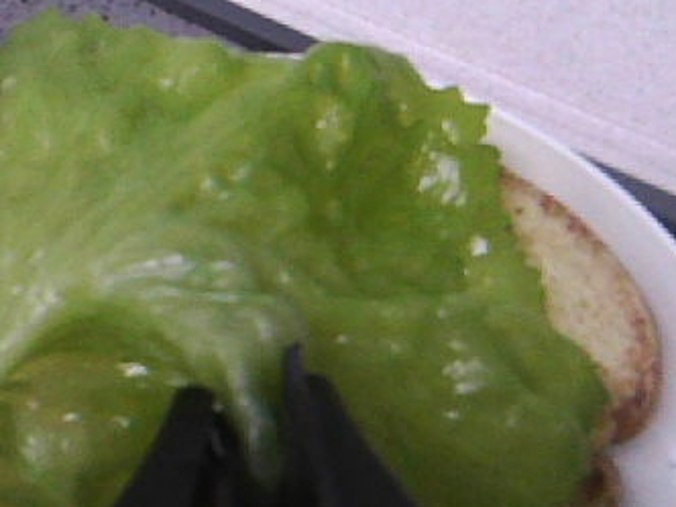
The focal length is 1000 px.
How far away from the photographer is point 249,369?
113 millimetres

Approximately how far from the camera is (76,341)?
0.13 m

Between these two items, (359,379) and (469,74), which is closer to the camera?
(359,379)

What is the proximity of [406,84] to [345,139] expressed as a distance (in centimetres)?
1.7

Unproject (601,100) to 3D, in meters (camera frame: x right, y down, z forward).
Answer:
(0.055, -0.032, 0.216)

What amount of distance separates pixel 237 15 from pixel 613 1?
84 millimetres

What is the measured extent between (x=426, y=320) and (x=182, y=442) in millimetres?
48

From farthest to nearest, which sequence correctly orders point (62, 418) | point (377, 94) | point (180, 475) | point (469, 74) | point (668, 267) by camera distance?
point (469, 74) > point (668, 267) > point (377, 94) > point (62, 418) > point (180, 475)

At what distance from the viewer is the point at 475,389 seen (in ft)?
0.44

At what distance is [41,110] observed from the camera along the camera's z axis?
0.461 feet

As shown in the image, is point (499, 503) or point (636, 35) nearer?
point (499, 503)

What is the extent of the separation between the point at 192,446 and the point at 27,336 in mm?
40

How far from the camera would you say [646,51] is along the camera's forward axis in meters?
0.22

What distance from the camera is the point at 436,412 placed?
131mm

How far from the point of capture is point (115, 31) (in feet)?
0.49

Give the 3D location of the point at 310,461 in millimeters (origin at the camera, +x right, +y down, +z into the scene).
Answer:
(-3, 19, 94)

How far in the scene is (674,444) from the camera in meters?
0.18

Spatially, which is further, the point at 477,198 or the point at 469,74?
the point at 469,74

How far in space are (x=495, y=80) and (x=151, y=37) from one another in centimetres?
9.4

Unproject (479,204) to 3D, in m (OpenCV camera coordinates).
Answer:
(0.022, -0.008, 0.158)

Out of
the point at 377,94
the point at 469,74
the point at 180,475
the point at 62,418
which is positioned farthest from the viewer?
the point at 469,74

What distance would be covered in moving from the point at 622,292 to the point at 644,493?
0.03 metres

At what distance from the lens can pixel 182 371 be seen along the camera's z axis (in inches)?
4.76
